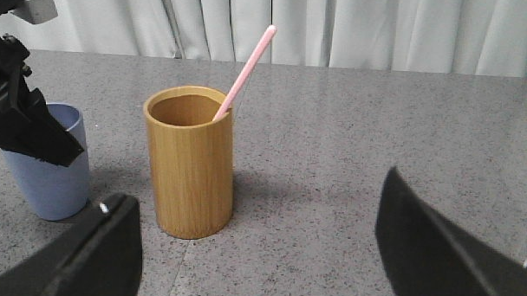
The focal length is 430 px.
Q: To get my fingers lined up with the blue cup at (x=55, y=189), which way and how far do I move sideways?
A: 19.1 cm left to line up with the blue cup at (x=55, y=189).
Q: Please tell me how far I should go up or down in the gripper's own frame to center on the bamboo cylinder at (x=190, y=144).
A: For the arm to point straight at the bamboo cylinder at (x=190, y=144), its up/down shift in the gripper frame is 9.1 cm down.
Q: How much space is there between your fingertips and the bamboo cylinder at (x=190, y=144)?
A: Looks like 25.6 cm.
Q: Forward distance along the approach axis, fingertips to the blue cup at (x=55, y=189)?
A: Still 26.2 cm.
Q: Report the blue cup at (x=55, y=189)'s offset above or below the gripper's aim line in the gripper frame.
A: For the arm to point straight at the blue cup at (x=55, y=189), its up/down shift in the end effector's frame is 15.3 cm down.
